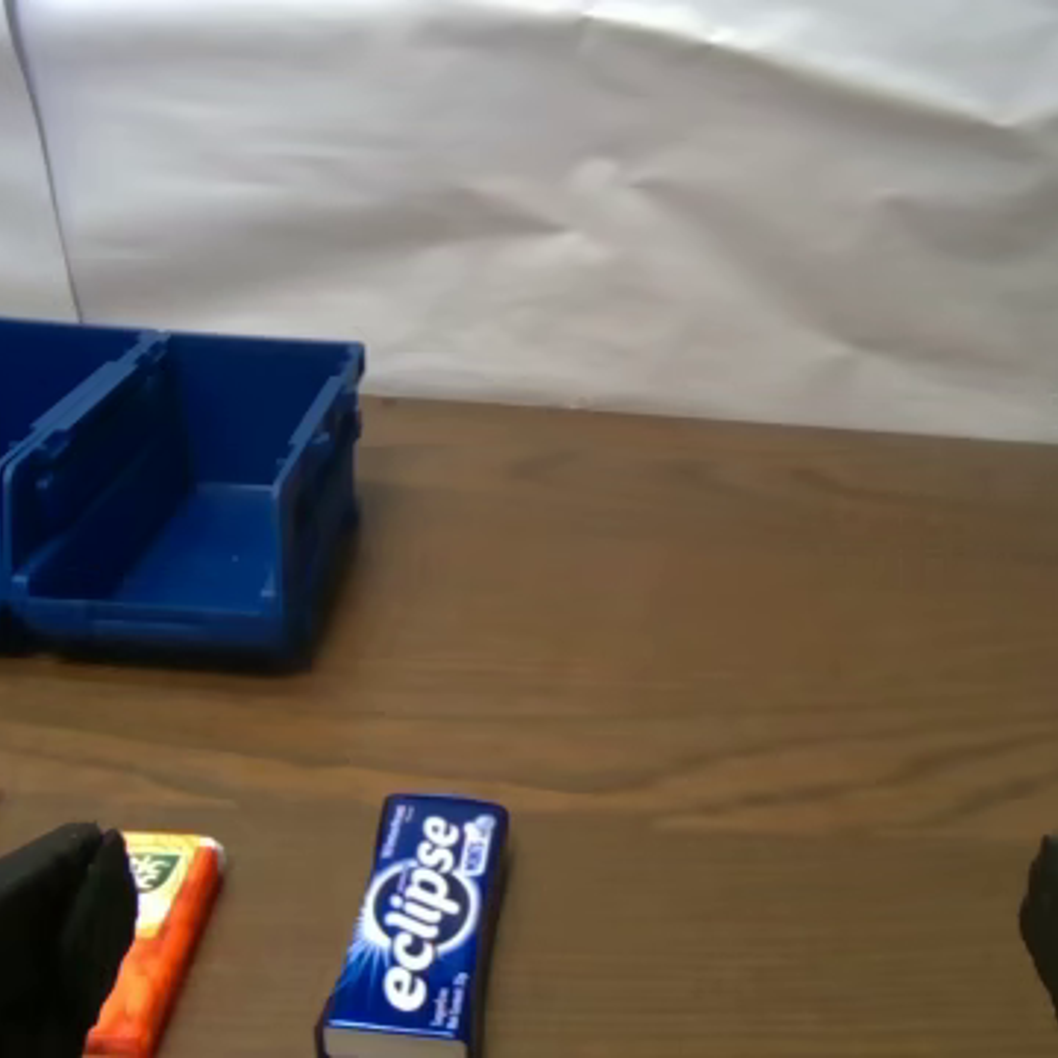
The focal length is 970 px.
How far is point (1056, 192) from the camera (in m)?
0.547
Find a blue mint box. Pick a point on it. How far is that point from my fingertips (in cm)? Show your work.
Where the fingertips would meet: at (591, 834), depth ≈ 9.9 cm
Blue mint box: at (412, 980), depth ≈ 24.0 cm
Ahead = object depth − fingertip depth = 24.0 − 9.9 = 14.1 cm
Right of the fingertips ≈ -4.4 cm
Down from the fingertips ≈ 8.0 cm
Straight-line distance = √(ahead² + right² + down²) = √(14.1² + (-4.4)² + 8.0²) = 16.8 cm
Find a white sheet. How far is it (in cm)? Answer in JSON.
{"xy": [994, 218], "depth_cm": 55.6}
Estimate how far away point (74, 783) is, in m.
0.314
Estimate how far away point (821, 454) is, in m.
0.581
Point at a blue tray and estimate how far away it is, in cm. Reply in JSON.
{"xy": [107, 454], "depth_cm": 39.1}
